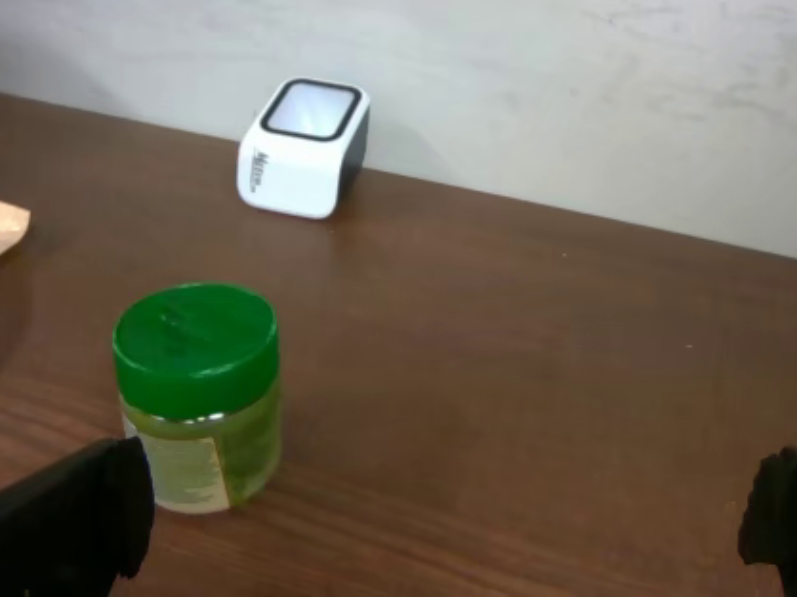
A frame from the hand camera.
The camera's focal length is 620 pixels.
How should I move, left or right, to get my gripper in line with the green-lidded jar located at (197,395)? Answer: left
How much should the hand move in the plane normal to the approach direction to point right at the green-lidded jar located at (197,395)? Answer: 96 mm to the left; 80 mm down
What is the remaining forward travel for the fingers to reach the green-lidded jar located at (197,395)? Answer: 123 mm
